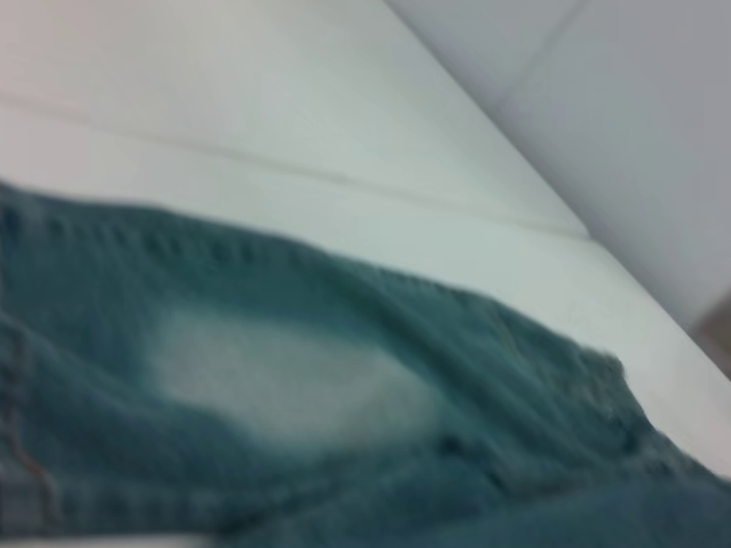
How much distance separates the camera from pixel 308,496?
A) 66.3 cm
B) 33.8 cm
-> B)
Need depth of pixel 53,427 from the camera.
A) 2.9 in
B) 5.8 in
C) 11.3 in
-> C)
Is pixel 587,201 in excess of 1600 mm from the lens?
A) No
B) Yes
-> A)
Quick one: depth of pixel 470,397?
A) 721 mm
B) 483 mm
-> B)
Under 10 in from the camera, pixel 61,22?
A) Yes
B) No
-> B)
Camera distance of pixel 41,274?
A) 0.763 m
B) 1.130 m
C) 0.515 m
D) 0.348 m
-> D)
